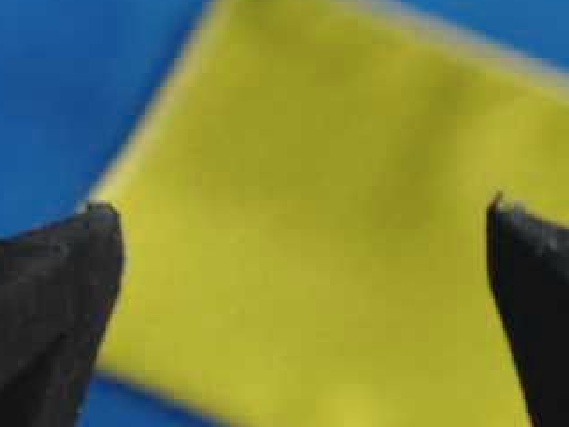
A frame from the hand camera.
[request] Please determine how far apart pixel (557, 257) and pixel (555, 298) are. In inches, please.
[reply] approx. 0.2 in
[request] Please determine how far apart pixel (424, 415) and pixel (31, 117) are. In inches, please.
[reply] approx. 6.0 in
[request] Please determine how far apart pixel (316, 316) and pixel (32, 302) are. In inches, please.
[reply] approx. 7.7 in
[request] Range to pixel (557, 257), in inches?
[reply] approx. 5.2 in
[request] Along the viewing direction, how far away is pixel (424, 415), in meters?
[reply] approx. 0.304 m
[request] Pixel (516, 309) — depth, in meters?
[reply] approx. 0.149 m
